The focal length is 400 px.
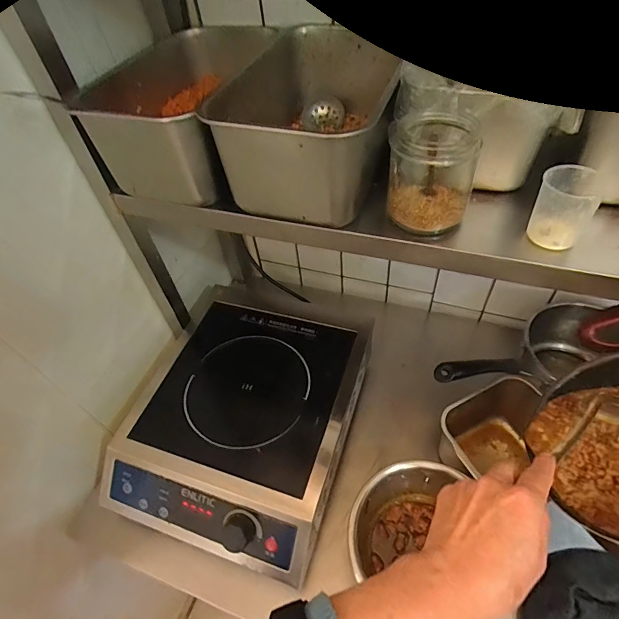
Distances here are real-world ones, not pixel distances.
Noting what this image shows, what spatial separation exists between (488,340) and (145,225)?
2.289ft

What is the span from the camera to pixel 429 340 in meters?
0.874

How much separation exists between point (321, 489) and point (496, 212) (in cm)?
41.3

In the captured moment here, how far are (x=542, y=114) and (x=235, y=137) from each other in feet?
0.945

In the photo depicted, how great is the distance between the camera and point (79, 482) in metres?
0.644

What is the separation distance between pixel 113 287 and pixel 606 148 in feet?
2.134

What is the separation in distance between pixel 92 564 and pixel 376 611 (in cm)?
61.1

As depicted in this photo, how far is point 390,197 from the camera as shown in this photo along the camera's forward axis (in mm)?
422

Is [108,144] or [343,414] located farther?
[343,414]

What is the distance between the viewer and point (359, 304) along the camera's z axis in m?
0.924

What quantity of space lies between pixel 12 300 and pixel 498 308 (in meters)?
0.784

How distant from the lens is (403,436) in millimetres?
664

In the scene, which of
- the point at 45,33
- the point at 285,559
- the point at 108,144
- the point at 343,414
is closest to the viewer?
the point at 45,33

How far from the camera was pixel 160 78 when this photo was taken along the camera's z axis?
1.840 ft

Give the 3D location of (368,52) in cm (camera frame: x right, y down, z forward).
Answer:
(7.7, -33.5, 52.3)

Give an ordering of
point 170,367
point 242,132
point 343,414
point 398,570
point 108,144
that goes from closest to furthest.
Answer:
point 398,570 < point 242,132 < point 108,144 < point 343,414 < point 170,367

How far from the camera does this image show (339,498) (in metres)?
0.620

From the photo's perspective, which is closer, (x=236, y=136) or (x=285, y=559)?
(x=236, y=136)

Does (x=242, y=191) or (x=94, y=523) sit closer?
(x=242, y=191)

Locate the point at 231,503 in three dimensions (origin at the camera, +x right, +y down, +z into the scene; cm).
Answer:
(-10.5, 26.2, 54.1)

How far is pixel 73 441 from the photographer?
638 millimetres

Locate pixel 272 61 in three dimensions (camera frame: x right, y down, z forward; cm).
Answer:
(-4.5, -30.3, 49.0)

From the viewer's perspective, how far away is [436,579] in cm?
26.9
